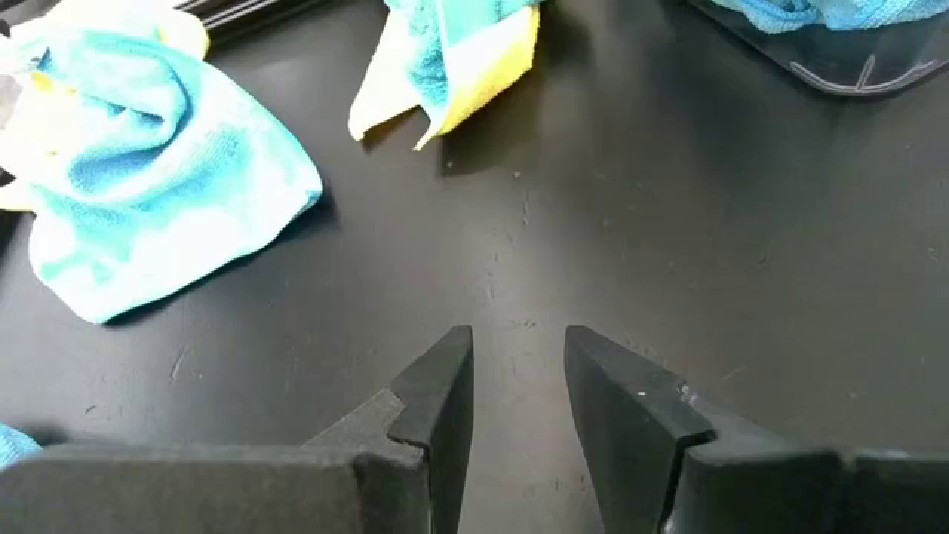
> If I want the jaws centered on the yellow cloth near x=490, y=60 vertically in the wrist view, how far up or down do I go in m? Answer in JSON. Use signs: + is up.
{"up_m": 0.08}
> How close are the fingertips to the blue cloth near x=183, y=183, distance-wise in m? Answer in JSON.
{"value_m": 0.28}
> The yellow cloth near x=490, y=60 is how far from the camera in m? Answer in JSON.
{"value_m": 0.28}
